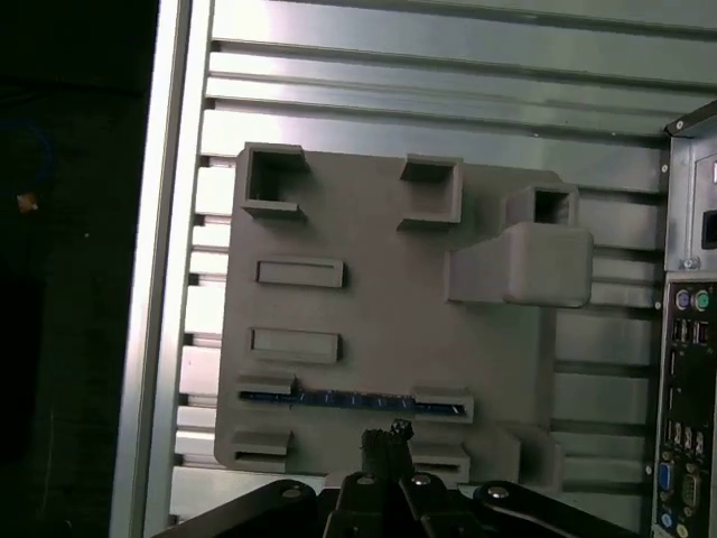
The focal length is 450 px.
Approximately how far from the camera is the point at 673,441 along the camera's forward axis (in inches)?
10.68

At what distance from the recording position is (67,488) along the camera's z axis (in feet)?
3.511

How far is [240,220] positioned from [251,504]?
0.710 feet

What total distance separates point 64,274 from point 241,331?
1043mm

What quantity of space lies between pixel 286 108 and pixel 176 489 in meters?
0.264

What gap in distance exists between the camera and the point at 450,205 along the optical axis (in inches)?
10.12

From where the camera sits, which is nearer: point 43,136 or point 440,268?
point 440,268

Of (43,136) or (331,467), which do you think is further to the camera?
(43,136)

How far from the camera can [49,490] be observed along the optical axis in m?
1.069

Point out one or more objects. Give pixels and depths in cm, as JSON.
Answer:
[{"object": "grey holder block", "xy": [381, 304], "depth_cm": 28.9}]

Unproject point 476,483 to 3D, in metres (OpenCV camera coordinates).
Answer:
(0.078, 0.136, 0.288)

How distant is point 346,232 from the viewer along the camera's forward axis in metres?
0.289

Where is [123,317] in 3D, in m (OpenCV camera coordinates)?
(-0.576, 0.105, 1.090)

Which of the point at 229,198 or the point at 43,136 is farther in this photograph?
the point at 43,136

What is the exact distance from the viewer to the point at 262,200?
27.6 cm

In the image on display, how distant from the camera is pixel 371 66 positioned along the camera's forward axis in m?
0.302

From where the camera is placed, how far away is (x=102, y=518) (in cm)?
106.9

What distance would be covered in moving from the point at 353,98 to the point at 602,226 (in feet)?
0.627
